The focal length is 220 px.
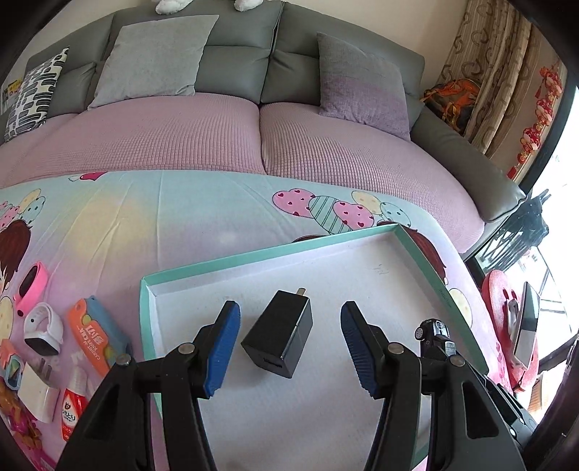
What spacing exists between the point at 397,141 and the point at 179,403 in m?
0.85

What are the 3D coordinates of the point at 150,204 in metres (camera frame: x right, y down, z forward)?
(-0.166, -0.054, 0.227)

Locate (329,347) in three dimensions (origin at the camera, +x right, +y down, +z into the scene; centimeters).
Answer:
(3.5, 8.4, 17.5)

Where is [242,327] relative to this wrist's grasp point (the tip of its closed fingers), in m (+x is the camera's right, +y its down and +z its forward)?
(-0.038, 0.029, 0.041)

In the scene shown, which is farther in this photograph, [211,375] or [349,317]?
[349,317]

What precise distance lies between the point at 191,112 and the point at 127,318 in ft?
1.62

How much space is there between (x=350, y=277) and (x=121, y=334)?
22.3cm

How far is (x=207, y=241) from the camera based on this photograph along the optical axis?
0.710 ft

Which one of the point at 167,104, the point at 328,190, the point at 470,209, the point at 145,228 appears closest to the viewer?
the point at 145,228

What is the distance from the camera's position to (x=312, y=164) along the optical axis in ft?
1.33

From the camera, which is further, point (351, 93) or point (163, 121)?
point (351, 93)

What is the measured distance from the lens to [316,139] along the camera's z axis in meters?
0.46

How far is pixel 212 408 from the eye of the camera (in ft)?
0.41

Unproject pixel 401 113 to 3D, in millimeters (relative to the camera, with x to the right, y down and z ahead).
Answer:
(438, -529, 664)

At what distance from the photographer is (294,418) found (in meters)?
0.13

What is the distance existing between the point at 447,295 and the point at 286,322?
0.664 ft

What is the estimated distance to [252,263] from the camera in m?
0.19

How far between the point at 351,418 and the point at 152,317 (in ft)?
0.59

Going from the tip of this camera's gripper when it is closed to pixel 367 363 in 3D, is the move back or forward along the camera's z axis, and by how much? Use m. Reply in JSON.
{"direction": "back", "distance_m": 0.057}

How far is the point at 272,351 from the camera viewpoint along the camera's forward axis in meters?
0.12

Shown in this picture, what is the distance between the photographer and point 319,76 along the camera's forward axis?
25.12 inches

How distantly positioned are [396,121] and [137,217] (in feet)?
2.85

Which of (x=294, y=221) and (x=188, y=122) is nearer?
(x=294, y=221)

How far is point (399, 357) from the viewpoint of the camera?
0.221 ft

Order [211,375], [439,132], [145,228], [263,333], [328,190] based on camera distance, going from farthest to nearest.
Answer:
[439,132] → [328,190] → [145,228] → [263,333] → [211,375]

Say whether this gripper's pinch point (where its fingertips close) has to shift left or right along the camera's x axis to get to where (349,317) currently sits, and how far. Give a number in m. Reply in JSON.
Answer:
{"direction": "right", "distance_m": 0.029}

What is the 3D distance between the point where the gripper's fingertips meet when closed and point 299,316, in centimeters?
1.4
